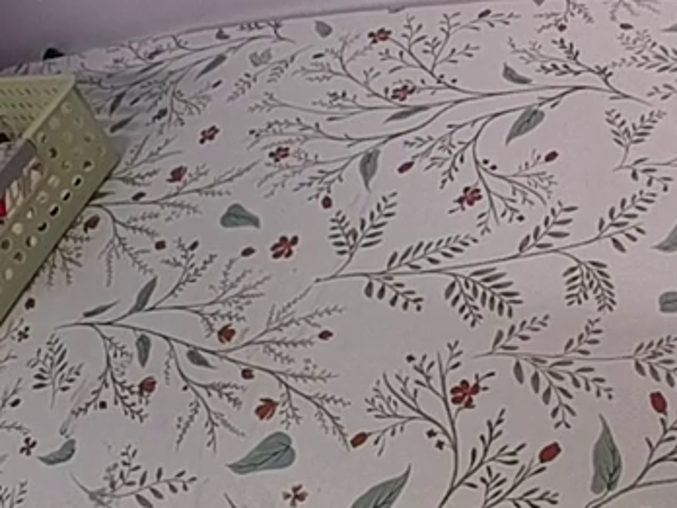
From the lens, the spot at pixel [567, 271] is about 30 centimetres away.
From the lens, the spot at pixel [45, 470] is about 34 centimetres away.
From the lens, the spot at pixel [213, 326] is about 36 centimetres away.
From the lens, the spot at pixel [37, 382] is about 38 centimetres away.
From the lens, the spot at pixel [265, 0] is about 56 centimetres away.
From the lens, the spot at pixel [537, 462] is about 25 centimetres away.
